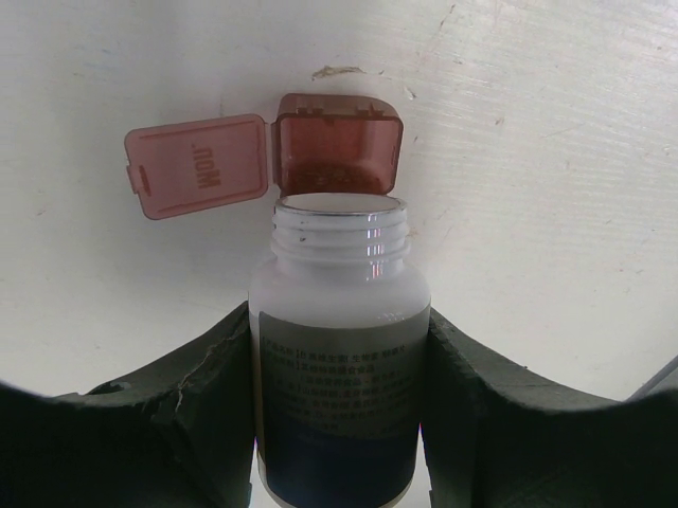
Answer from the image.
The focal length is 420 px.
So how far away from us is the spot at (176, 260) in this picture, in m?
Roughly 0.18 m.

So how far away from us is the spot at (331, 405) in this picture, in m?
Roughly 0.10 m.

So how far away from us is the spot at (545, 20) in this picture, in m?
Roughly 0.13 m.

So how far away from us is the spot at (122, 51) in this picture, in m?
Roughly 0.13 m.

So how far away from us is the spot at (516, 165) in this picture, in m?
Roughly 0.16 m.

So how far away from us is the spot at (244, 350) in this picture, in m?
Roughly 0.11 m.

